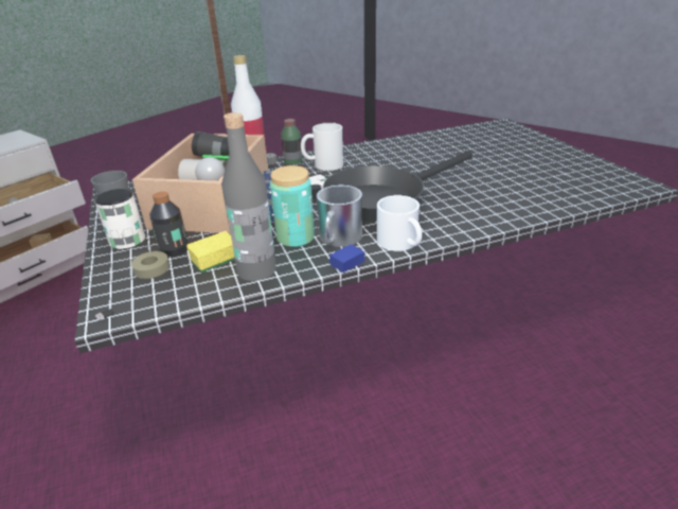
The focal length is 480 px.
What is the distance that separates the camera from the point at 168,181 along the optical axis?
3.339ft

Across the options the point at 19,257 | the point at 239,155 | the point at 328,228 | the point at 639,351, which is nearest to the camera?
the point at 239,155

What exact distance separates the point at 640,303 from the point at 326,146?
1518 mm

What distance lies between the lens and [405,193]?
1.194m

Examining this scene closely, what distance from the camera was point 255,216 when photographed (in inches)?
33.09

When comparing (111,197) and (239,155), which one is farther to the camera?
(111,197)

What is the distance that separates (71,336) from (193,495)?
0.945 m

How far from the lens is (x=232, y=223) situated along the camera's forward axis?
0.850 m

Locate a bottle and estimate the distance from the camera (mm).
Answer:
(291,143), 1354 mm

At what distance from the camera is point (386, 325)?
1.919m

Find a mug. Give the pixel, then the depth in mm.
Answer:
(325,146), 1307 mm

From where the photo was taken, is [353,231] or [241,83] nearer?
[353,231]

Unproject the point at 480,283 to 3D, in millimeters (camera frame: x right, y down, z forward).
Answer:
(625, 129, 2129)

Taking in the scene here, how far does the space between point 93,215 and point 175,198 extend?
26.7 cm

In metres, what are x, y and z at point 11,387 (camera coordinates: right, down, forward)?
(-1.161, 0.471, 1.706)

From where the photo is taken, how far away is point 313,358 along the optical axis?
5.822 feet

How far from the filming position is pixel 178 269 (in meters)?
0.948

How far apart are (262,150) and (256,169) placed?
1.444 ft

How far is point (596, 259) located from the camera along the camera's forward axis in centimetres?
225.9
